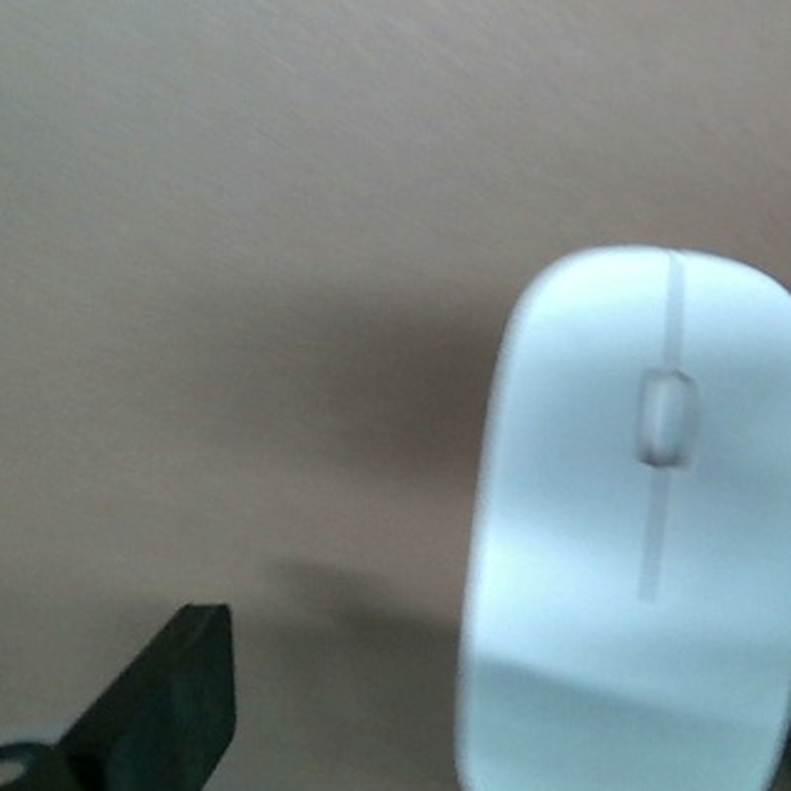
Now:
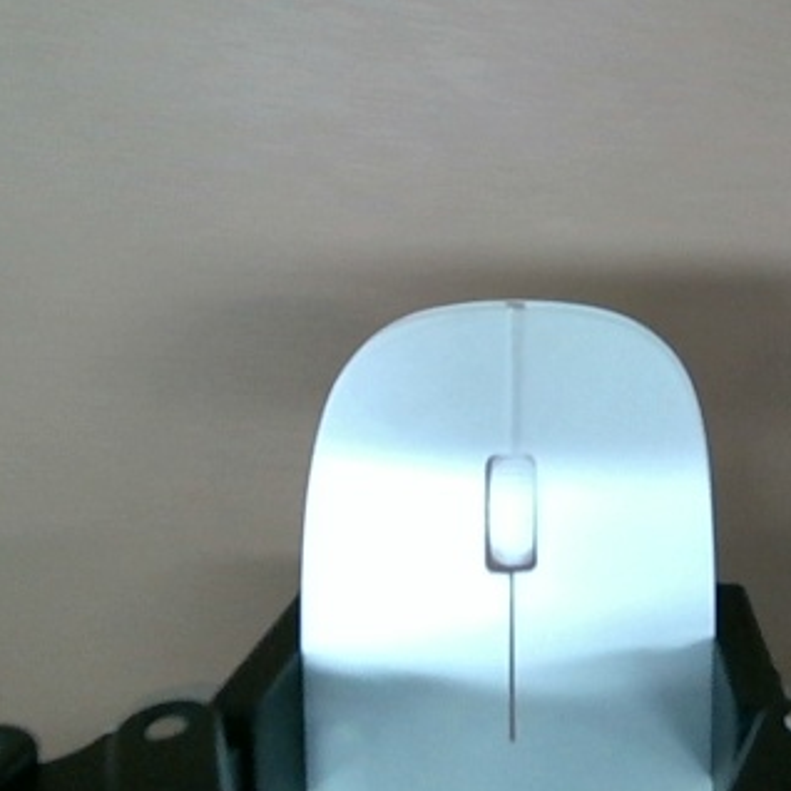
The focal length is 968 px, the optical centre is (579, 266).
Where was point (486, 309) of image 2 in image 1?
moved
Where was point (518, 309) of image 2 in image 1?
moved
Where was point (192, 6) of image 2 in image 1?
out of view
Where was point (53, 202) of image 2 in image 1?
out of view
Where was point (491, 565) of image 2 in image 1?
moved
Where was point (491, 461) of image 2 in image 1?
moved
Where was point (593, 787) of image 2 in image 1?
out of view
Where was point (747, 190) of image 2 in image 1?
out of view
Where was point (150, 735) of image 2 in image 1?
on the gripper
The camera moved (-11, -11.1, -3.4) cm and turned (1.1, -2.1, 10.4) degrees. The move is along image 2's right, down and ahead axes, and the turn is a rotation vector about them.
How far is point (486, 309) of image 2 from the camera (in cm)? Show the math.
In image 1: it moved, so can't triangulate
Estimated depth: about 14.4 cm
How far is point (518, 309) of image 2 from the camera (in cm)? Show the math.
In image 1: it moved, so can't triangulate
Estimated depth: about 14.4 cm
